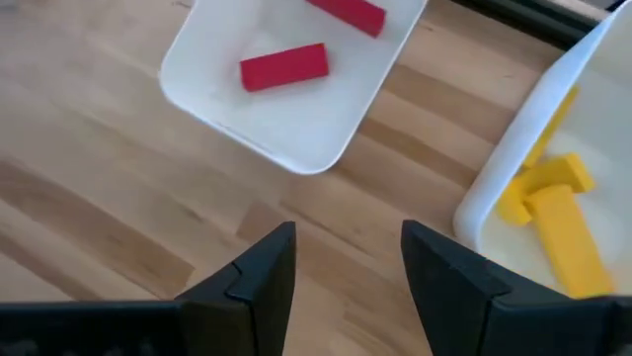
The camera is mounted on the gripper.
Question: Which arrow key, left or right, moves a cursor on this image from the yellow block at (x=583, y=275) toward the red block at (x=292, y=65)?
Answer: left

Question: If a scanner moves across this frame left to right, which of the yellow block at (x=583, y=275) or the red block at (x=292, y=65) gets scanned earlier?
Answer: the red block

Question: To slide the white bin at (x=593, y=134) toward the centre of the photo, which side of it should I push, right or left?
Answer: right

